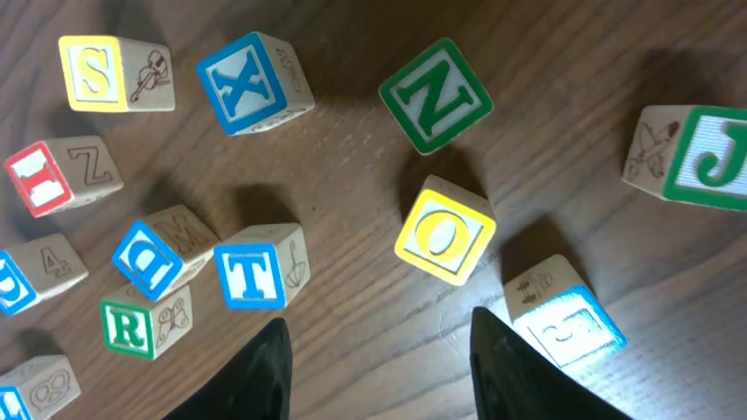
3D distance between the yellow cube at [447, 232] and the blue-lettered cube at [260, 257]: 79 mm
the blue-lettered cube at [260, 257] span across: 41 mm
